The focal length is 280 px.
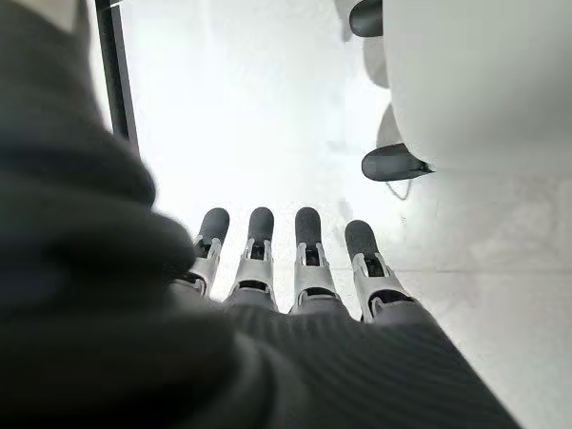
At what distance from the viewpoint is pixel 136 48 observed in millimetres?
675

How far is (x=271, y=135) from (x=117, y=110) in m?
0.40

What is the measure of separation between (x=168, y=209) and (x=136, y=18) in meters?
0.47

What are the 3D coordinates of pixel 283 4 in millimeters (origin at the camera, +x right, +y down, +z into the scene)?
(-6, -419, 570)

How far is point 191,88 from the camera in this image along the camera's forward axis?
653 millimetres

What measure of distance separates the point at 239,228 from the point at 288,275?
16.1 centimetres

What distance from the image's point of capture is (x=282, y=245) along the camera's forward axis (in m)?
0.64

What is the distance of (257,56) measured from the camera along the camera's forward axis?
60.0cm

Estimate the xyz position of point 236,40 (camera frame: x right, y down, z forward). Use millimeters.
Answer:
(-107, -375, 606)

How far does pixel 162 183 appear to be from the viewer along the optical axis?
71.3cm

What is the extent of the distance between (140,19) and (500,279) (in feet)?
3.08

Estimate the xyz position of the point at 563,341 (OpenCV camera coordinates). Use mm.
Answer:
(467, 213, 498)

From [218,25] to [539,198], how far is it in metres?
0.69

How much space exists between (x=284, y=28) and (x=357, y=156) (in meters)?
0.30

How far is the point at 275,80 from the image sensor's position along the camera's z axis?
598mm

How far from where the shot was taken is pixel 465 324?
537mm

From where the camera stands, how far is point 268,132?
0.62m

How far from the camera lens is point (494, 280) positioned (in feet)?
1.70

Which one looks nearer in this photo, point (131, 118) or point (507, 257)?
point (507, 257)
